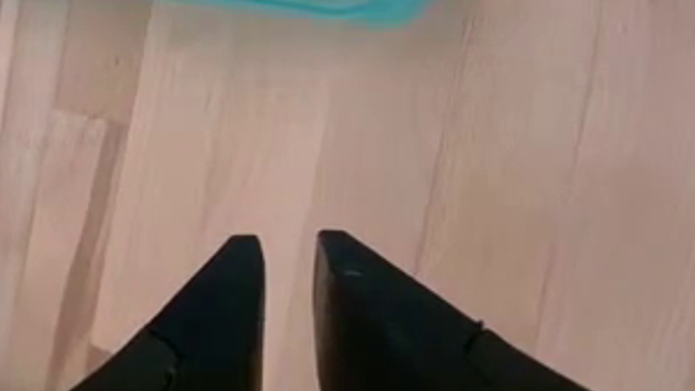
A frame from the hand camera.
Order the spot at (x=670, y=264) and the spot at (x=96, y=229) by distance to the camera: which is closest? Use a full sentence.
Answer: Out of the spot at (x=670, y=264) and the spot at (x=96, y=229), closest to the camera is the spot at (x=670, y=264).
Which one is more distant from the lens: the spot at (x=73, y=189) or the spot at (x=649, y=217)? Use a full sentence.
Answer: From the camera's viewpoint, the farther of the spot at (x=73, y=189) and the spot at (x=649, y=217) is the spot at (x=73, y=189).
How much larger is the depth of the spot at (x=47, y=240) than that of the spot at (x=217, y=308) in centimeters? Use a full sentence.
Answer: The distance from the camera to the spot at (x=47, y=240) exceeds that to the spot at (x=217, y=308) by 27.8 cm.
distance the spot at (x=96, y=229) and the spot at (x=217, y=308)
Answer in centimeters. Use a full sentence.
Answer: The spot at (x=96, y=229) and the spot at (x=217, y=308) are 28.9 cm apart.
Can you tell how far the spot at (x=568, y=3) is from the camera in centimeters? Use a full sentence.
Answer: The depth of the spot at (x=568, y=3) is 28.5 cm.
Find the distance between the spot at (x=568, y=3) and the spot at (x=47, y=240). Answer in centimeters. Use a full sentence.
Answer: The Euclidean distance from the spot at (x=568, y=3) to the spot at (x=47, y=240) measures 25.6 cm.
